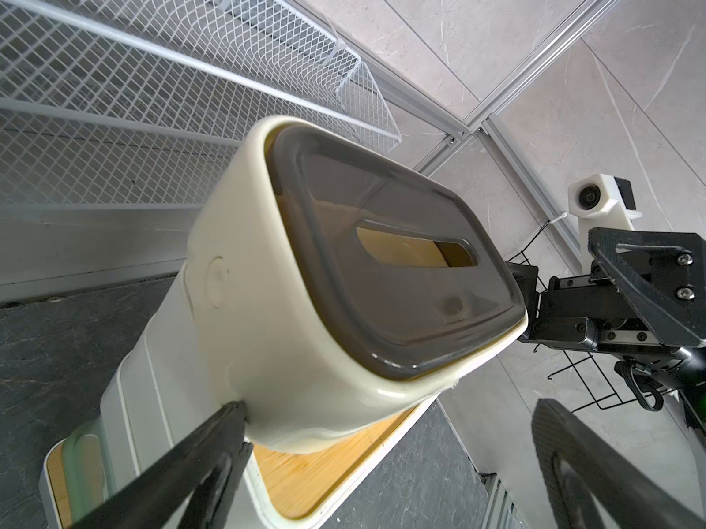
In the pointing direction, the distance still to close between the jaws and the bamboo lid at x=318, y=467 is 1.2 cm.
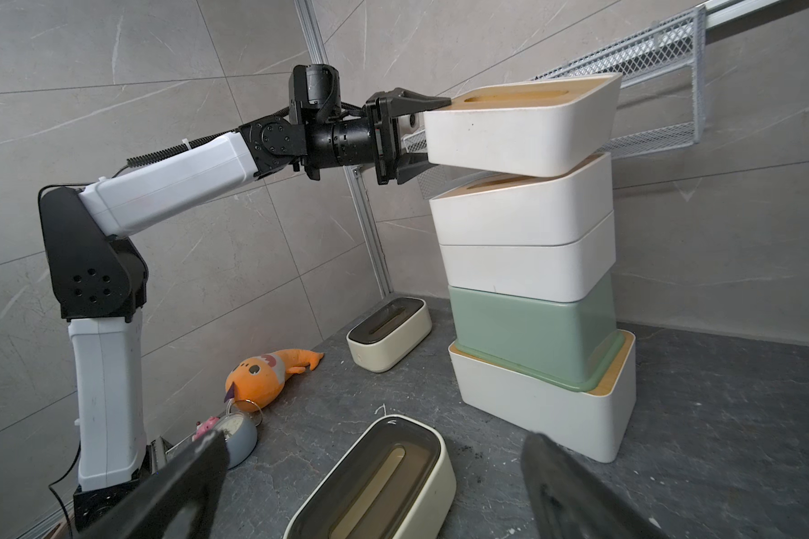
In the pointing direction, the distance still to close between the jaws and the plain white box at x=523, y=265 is 24.0 cm.
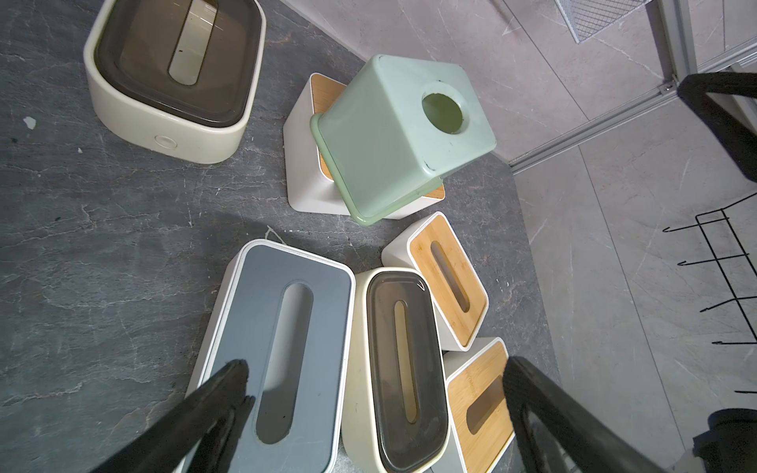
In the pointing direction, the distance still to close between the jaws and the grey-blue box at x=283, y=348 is 10.3 cm.
